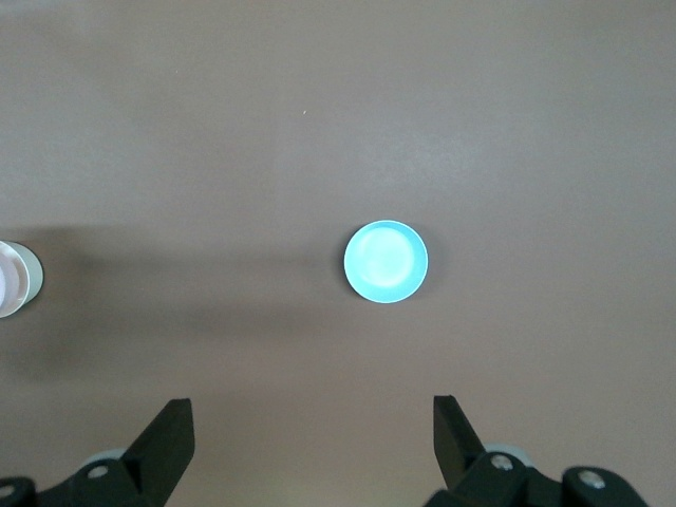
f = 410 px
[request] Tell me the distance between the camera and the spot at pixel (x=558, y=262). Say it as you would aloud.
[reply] Sixty-two centimetres
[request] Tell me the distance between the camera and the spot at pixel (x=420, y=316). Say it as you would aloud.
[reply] Sixty-four centimetres
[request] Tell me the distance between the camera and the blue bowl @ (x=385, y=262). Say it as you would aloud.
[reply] Sixty-two centimetres
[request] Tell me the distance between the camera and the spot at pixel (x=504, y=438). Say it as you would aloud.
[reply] Sixty-six centimetres
